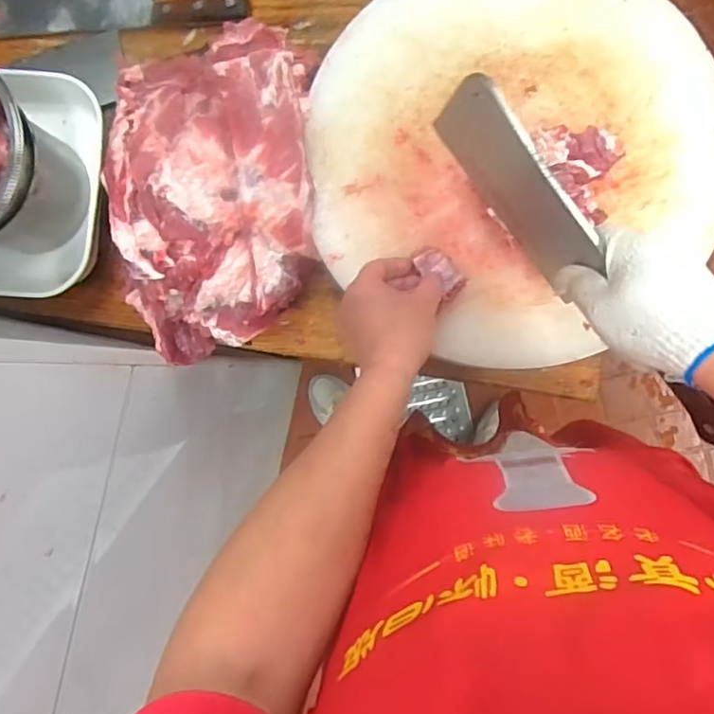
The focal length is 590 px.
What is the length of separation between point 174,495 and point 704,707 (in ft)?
2.209

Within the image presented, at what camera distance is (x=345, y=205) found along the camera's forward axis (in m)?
0.577

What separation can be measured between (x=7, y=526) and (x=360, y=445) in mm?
271

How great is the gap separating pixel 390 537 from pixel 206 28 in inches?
24.11

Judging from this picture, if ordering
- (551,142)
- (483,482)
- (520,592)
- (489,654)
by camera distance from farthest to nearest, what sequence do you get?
(551,142), (483,482), (520,592), (489,654)

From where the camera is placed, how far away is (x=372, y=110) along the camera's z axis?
1.928 ft

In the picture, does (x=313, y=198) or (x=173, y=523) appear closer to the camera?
(x=313, y=198)

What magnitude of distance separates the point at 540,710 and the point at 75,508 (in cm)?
44.4

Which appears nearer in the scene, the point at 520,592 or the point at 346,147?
the point at 520,592

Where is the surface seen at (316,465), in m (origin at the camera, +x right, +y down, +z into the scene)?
(-0.028, 0.076, 0.413)

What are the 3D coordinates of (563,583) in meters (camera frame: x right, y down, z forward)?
(0.101, 0.110, 0.290)

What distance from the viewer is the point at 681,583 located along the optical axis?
27.3cm

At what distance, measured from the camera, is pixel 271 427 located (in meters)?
1.229

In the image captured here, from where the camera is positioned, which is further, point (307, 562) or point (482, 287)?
point (482, 287)

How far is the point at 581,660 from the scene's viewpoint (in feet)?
0.776

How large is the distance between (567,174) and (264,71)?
0.991 ft

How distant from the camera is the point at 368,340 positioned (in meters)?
0.487

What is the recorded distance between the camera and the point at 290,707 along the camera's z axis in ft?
1.121

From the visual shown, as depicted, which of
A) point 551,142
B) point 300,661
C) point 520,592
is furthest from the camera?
point 551,142

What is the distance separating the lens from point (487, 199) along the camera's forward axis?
52.3cm

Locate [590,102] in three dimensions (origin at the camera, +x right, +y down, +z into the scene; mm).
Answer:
(231, -252, 568)

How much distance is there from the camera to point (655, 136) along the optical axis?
55.3cm

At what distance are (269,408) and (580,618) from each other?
0.976m
